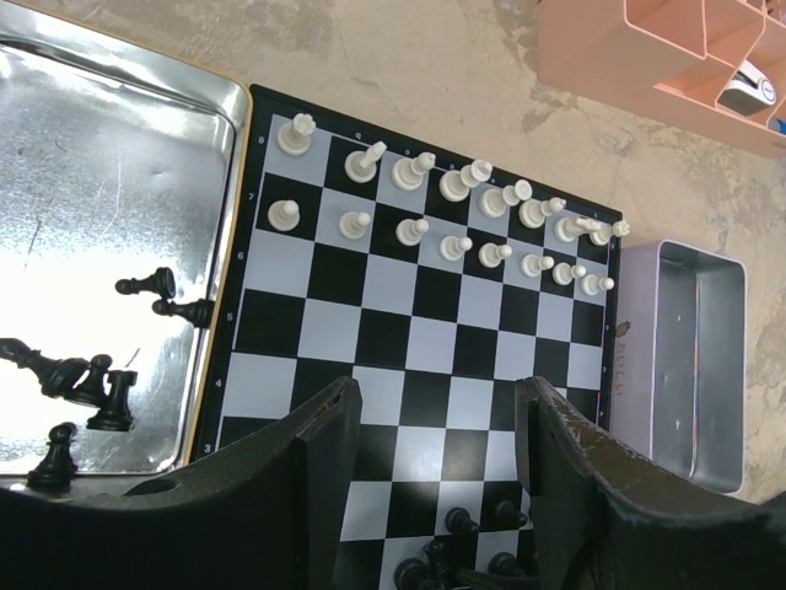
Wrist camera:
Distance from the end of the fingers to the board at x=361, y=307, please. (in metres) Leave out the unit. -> 0.163
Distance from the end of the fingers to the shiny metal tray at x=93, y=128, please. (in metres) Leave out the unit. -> 0.229
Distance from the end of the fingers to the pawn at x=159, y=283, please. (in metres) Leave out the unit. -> 0.187
